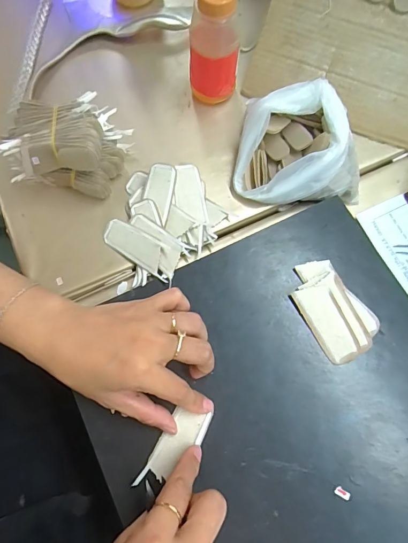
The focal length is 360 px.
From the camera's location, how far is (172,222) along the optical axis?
1.155 ft

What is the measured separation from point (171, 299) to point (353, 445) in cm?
18.9

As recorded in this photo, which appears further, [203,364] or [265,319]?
[265,319]

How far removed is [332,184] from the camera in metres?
0.361

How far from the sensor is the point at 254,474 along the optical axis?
0.288m

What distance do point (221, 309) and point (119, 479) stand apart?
0.158 m

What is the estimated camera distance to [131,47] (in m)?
0.439

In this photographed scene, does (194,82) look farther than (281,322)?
Yes

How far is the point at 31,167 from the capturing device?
33.7cm

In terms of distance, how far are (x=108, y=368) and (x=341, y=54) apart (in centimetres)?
39.5

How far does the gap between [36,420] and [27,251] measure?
17.7 centimetres

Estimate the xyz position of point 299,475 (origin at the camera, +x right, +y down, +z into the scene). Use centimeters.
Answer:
(7.5, 16.2, 28.6)

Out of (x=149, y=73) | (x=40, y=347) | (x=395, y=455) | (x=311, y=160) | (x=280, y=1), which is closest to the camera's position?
(x=40, y=347)

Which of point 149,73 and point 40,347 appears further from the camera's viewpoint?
point 149,73

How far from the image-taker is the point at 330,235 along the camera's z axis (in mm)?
349

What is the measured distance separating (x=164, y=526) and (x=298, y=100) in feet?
1.212

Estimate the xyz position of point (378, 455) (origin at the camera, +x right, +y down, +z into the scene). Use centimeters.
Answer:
(14.0, 14.7, 29.0)

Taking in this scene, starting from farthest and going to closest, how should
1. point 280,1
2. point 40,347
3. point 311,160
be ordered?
point 280,1 > point 311,160 > point 40,347

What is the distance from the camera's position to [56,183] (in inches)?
14.86

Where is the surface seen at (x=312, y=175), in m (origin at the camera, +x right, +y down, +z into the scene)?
(0.103, -0.092, 0.343)

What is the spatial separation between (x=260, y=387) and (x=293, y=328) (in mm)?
59

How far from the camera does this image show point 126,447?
29.3cm

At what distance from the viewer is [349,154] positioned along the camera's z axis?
35.6 cm
